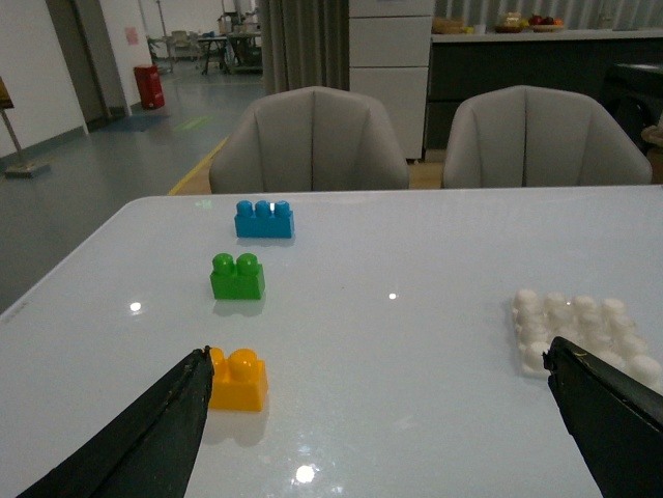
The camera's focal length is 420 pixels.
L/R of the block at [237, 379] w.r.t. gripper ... left
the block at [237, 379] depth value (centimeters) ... 37.6
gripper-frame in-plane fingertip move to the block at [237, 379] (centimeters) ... left by 9.4, down by 21.7
